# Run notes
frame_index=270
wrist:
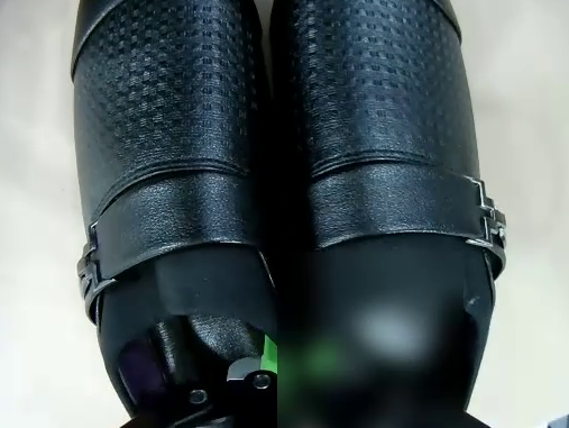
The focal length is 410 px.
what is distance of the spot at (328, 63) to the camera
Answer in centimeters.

12.4

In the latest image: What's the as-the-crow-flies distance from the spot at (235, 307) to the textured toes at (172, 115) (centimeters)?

6.2

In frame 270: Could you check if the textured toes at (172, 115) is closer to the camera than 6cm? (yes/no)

No.

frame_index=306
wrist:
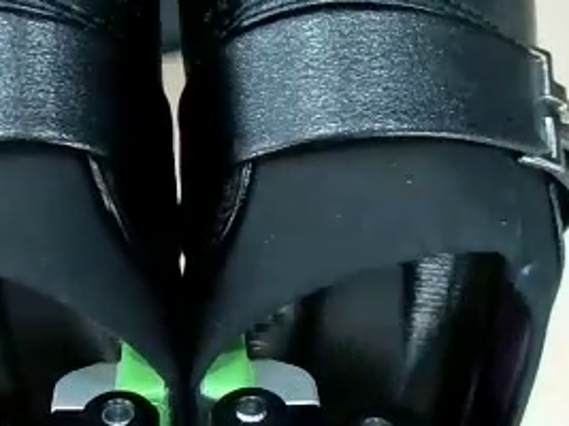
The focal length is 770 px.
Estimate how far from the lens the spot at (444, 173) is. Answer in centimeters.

11.2

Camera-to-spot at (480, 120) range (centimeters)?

11.5

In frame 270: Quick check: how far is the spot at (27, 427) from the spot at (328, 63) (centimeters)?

31.2

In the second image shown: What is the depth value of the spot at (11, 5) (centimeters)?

10.8

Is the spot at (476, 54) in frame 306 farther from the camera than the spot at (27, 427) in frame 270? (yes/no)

No.

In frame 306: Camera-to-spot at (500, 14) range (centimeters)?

12.2

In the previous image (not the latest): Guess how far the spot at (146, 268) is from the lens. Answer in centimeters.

10.6

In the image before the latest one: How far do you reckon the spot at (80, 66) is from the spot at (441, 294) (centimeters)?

15.0

